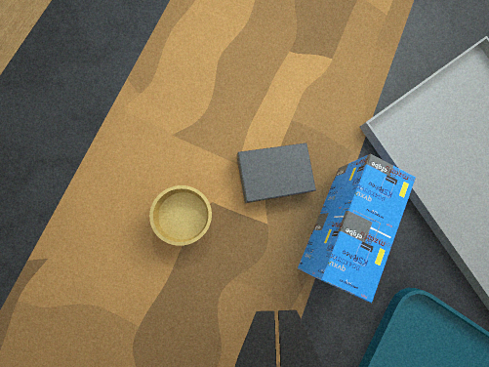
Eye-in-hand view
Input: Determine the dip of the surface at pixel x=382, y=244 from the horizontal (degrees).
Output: 0
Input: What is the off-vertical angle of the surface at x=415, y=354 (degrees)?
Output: 90
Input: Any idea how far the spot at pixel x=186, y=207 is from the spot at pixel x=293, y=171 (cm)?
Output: 10.2
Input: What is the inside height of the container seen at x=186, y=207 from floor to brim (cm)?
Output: 1.7
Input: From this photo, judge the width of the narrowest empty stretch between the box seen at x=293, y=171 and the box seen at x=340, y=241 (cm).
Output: 1.7
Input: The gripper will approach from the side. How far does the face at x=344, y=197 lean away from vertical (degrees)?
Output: 0
